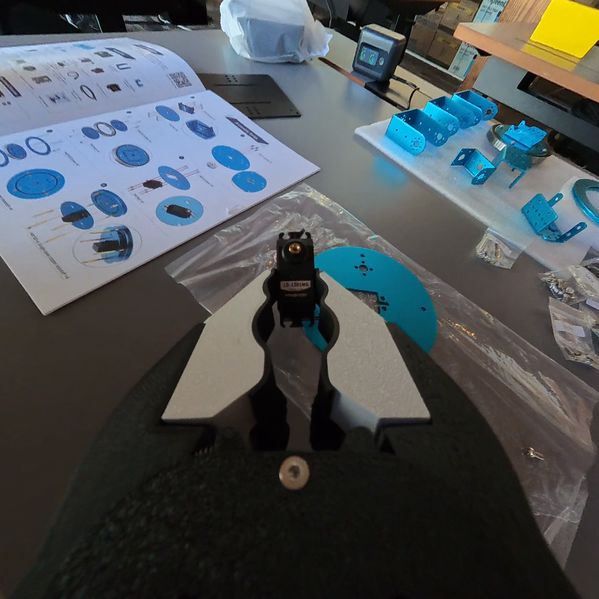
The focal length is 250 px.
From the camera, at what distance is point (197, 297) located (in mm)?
187

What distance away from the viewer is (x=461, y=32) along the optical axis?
879 millimetres

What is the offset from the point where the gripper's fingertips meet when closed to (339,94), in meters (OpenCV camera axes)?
(0.068, -0.330, 0.269)

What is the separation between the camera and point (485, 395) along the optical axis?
18.2 cm

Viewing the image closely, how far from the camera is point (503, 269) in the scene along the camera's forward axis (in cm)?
25.6

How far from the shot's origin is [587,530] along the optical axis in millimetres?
147

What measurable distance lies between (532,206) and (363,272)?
24.4cm

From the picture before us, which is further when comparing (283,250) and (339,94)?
(339,94)

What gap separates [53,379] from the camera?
146 mm

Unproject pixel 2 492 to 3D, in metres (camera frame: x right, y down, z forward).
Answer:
(-0.141, 0.092, 0.119)

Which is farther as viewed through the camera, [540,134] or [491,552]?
[540,134]

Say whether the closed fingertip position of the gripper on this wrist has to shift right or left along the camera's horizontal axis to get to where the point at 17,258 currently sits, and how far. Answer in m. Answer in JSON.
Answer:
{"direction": "left", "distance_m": 0.201}

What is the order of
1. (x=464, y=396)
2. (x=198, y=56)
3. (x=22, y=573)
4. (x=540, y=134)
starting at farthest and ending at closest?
(x=198, y=56) → (x=540, y=134) → (x=22, y=573) → (x=464, y=396)

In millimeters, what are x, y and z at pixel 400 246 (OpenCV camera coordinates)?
(101, -53, 251)

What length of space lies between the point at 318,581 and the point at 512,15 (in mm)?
2777

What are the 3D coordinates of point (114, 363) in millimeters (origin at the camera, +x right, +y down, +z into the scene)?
(-115, 40, 156)

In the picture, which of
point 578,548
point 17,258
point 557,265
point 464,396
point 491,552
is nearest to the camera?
point 491,552

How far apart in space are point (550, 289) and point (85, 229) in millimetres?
428

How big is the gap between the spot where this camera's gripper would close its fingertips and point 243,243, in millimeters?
90

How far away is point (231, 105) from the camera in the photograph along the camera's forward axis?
33.6 cm

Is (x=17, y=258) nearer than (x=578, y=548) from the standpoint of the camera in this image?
No

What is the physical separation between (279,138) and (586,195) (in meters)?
0.403

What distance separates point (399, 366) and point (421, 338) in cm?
13.8

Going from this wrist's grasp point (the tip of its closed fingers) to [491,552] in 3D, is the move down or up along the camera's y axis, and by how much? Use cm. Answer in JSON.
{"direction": "down", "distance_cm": 5.5}

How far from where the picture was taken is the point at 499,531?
45 mm

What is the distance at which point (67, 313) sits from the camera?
167 mm

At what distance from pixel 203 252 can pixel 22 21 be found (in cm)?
130.5
